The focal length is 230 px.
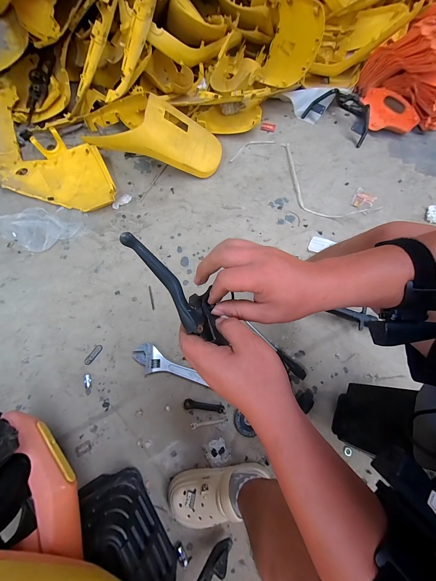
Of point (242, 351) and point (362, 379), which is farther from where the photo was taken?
point (362, 379)

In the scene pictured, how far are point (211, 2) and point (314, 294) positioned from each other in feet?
5.979

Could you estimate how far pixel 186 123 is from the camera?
93.5 cm

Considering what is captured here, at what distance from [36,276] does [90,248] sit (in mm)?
219

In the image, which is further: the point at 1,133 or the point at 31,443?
the point at 1,133

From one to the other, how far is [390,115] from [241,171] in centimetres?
87.0

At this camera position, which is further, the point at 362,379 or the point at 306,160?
the point at 306,160

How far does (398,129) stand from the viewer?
1.132 m

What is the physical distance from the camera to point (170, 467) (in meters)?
0.649

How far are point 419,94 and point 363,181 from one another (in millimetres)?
589

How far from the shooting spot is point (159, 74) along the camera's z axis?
1.230 metres

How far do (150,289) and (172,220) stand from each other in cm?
31.5

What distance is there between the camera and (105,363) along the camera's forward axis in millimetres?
742

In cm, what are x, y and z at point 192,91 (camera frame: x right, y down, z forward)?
(-13.0, -101.4, 114.8)

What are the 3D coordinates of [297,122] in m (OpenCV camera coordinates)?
(0.403, -0.859, 1.150)

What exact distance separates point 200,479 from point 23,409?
22.63 inches

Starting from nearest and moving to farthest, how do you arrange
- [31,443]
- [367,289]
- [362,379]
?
[367,289] → [31,443] → [362,379]

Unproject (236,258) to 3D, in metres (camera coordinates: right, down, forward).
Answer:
(0.019, -0.034, 0.239)

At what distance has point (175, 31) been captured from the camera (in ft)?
3.651

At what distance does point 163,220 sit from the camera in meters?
0.941

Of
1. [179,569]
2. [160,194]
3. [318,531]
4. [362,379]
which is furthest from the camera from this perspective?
[160,194]

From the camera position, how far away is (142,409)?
2.282 ft

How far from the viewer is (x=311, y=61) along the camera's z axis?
3.302 ft
